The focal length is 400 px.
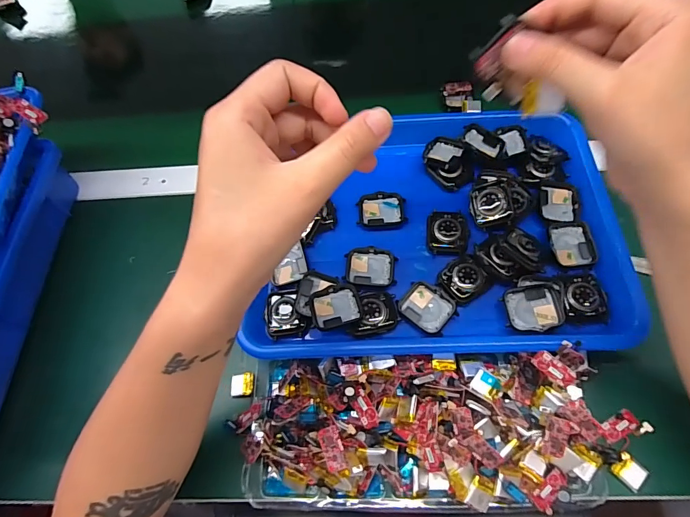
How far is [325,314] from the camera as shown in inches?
13.31

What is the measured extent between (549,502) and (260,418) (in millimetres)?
218

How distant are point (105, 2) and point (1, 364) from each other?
1.402 m

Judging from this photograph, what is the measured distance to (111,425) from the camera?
0.713ft

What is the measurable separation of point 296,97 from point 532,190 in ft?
0.881

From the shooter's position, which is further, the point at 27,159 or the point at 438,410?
the point at 27,159

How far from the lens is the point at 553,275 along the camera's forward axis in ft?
1.111

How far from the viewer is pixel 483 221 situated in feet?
1.200

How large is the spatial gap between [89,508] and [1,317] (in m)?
0.208

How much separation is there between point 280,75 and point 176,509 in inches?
34.48

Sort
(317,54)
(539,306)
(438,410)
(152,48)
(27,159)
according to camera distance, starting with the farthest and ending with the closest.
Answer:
(152,48), (317,54), (27,159), (539,306), (438,410)

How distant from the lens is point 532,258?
0.341 metres

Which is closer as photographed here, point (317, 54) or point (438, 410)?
point (438, 410)

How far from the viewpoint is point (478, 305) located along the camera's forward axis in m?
0.343

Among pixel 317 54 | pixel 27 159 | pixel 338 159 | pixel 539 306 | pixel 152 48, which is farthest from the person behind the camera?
pixel 152 48

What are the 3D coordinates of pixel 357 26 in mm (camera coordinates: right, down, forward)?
(30, -564, 972)

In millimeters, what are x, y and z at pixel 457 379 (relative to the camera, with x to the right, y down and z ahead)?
(89, 96, 316)

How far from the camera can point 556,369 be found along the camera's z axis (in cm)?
29.6

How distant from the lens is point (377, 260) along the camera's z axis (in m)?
0.364

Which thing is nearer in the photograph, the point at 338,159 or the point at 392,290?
the point at 338,159

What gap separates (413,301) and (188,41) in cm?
166.3

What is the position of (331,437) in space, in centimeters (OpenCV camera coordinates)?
(-1.0, 12.7, 28.4)

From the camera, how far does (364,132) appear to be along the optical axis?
18.1cm
